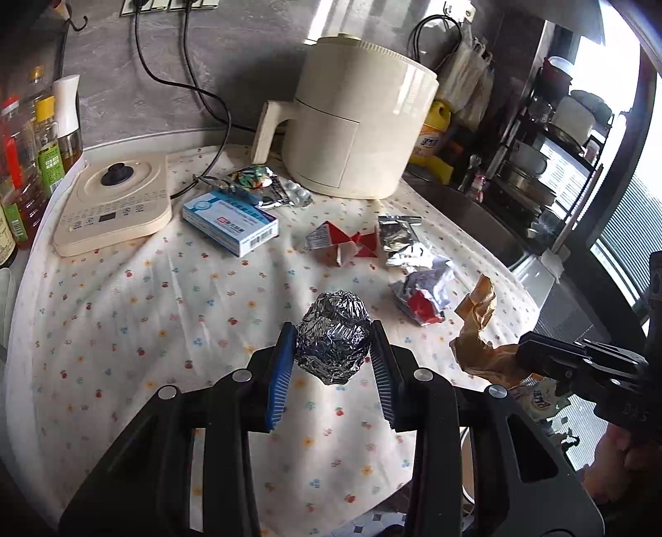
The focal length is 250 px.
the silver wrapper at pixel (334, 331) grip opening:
3.6 cm
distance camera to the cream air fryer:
30.5 cm
